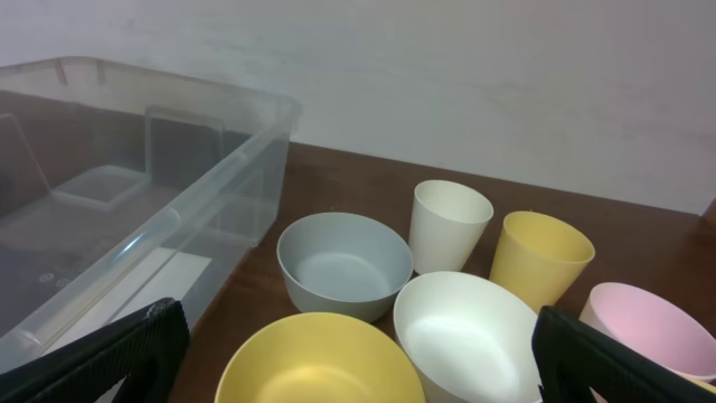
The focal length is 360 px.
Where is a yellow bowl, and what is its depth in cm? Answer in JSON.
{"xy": [319, 358], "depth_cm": 26.2}
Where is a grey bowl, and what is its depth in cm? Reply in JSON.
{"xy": [344, 255], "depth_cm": 38.0}
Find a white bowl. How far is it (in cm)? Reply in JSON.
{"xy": [465, 322], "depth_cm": 31.8}
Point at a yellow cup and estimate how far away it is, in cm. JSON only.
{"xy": [530, 268], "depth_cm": 30.1}
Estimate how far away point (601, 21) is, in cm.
48.8
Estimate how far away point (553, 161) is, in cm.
59.2
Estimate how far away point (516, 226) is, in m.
0.345
